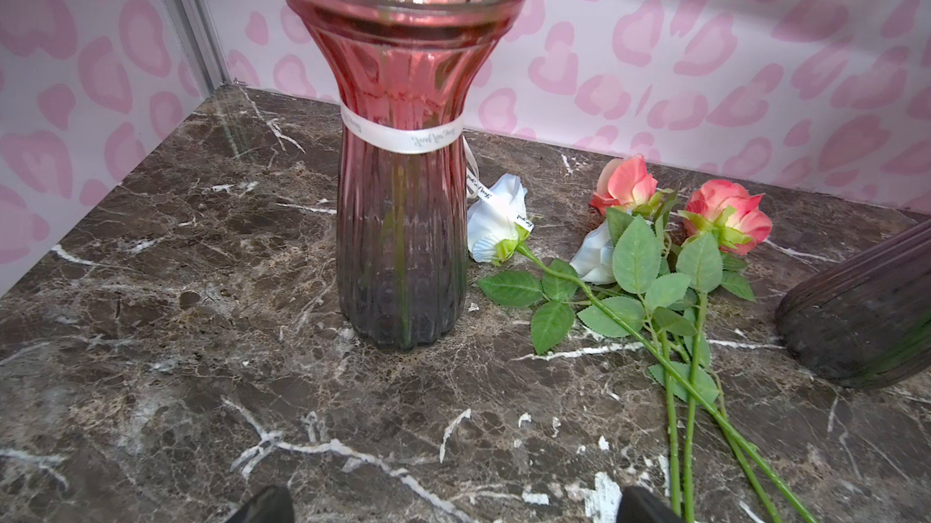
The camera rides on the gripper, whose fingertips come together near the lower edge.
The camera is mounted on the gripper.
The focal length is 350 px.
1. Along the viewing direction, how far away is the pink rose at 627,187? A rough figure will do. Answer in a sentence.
Looking through the camera, the pink rose at 627,187 is about 38 centimetres away.
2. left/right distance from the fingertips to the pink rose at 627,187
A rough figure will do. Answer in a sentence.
The horizontal offset in the image from the tool tip to the pink rose at 627,187 is 19 centimetres to the right.
